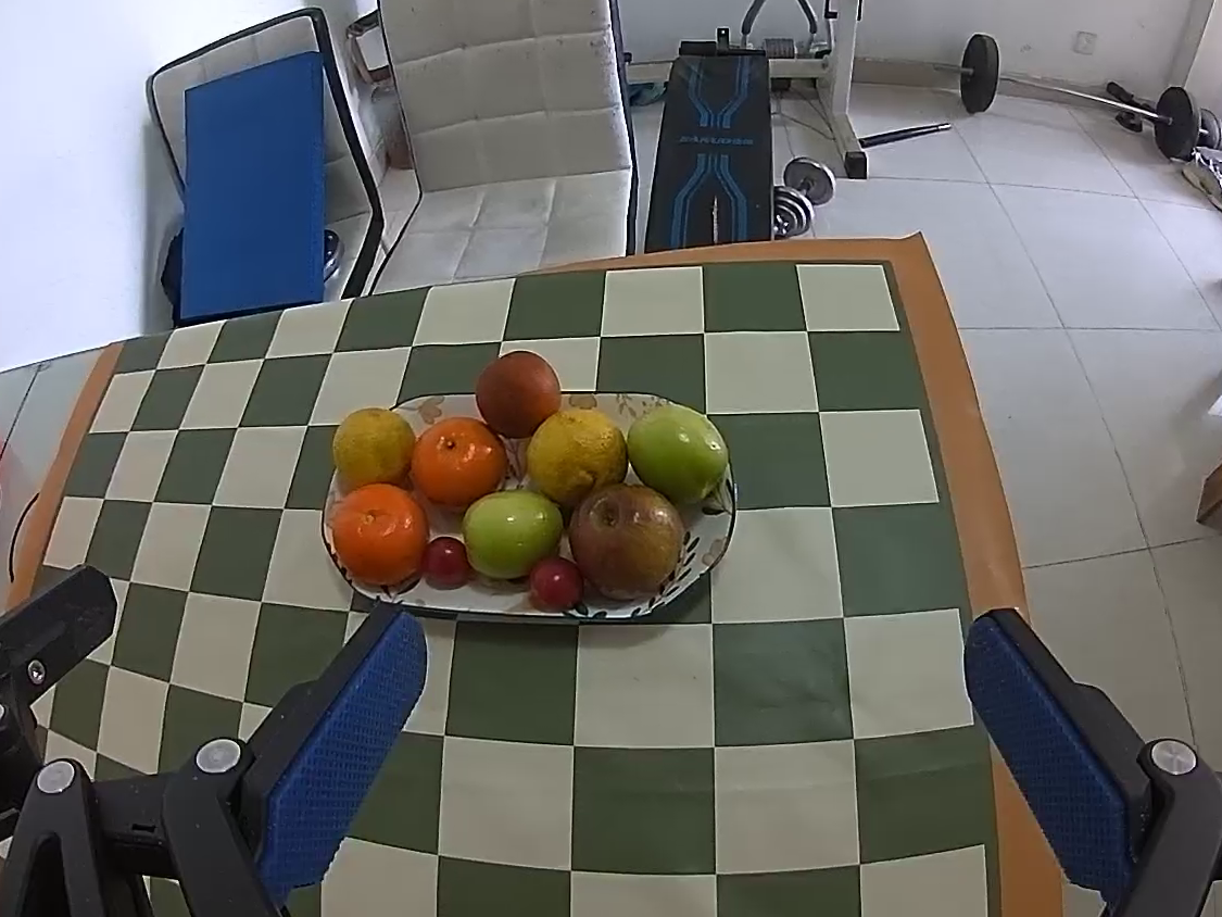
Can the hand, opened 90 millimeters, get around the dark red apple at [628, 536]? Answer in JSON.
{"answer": true}
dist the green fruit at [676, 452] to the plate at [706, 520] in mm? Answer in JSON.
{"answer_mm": 50}
